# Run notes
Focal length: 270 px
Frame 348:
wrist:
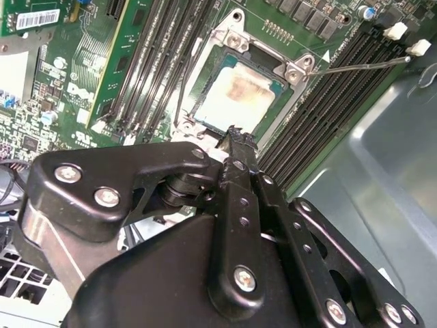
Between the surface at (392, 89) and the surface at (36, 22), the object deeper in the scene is the surface at (392, 89).
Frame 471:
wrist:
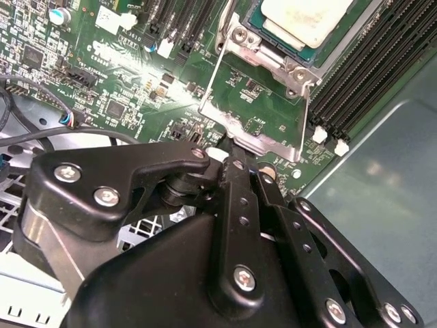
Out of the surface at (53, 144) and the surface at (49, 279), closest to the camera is the surface at (49, 279).
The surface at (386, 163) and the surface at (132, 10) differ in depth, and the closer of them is the surface at (132, 10).
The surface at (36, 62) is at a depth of 7 inches.
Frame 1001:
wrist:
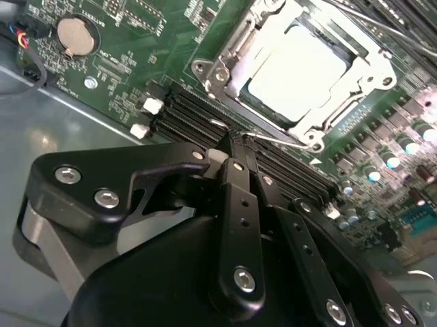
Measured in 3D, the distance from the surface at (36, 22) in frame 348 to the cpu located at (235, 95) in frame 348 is 5 inches.
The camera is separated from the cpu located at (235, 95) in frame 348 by 7 inches.
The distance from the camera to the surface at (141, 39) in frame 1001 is 6 inches.
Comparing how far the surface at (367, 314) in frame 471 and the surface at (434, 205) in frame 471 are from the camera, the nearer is the surface at (367, 314) in frame 471.
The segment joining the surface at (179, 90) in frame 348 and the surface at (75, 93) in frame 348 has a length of 3 inches.
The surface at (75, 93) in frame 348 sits 8 inches from the camera.
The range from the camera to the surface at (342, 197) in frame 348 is 8 inches.
